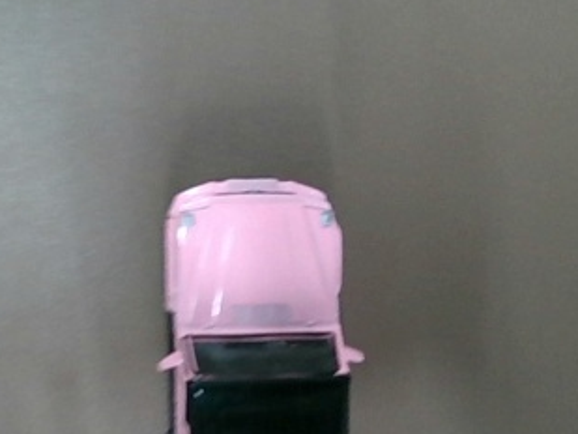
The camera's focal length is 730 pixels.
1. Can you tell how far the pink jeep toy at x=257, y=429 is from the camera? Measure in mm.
About 179 mm.
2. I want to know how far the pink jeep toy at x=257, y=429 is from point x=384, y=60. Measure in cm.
About 12.0 cm.
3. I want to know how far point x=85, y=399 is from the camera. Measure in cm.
About 21.9 cm.
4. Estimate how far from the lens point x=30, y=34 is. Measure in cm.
About 21.2 cm.
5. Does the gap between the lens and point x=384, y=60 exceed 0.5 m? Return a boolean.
False
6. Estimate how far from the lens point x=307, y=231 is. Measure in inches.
About 8.0 in.
